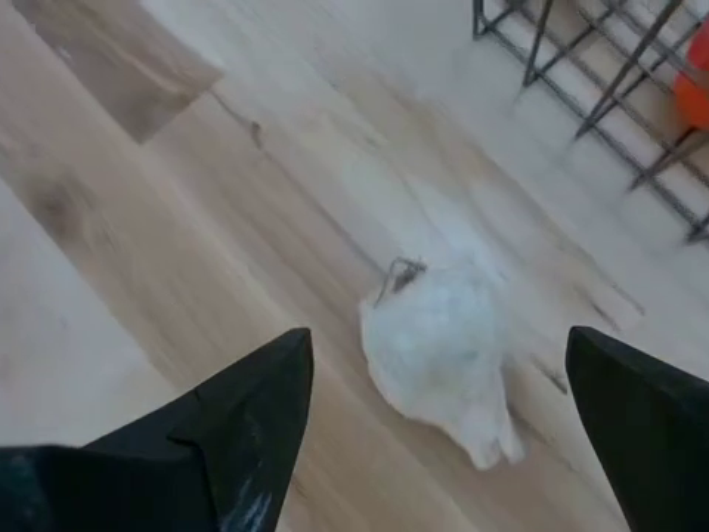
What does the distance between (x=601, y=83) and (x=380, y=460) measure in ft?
0.497

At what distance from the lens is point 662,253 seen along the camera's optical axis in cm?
15.3

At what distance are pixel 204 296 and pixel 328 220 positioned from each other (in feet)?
0.164

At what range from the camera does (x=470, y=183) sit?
0.165 m

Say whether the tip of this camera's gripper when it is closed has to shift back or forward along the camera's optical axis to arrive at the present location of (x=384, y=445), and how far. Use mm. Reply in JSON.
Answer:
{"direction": "forward", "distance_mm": 46}

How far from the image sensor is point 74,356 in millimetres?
172

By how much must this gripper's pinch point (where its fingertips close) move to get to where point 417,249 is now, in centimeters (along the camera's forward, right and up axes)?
(5.5, 0.2, 2.5)

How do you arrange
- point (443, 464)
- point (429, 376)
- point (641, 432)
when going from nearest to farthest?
1. point (641, 432)
2. point (429, 376)
3. point (443, 464)

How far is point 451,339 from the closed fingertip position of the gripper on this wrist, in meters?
0.015

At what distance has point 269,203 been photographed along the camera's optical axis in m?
0.172

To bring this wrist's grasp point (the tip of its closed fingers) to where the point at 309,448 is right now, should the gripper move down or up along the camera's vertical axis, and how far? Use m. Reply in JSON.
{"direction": "down", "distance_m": 0.040}

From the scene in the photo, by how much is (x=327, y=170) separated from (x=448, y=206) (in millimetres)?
45

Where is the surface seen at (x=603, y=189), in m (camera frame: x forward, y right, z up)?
(0.159, 0.086, 0.026)

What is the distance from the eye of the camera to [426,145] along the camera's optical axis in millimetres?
169

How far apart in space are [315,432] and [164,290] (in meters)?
0.071

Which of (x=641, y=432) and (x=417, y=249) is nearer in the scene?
(x=641, y=432)

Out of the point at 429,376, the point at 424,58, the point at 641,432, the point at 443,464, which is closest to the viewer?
the point at 641,432

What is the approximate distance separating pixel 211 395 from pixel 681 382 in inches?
2.91

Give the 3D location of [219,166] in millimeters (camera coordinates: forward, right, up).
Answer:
(177, -48, 36)

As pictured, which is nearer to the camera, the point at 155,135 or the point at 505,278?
the point at 505,278

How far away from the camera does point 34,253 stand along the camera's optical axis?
180 millimetres

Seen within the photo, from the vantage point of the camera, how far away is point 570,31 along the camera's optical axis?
169 mm

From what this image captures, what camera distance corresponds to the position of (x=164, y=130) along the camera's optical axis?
0.182 metres

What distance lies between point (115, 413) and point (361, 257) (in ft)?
0.320

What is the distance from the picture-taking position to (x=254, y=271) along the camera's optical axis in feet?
0.554

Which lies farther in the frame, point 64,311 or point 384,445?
point 64,311

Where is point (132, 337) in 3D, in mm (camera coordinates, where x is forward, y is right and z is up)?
(170, -76, -25)
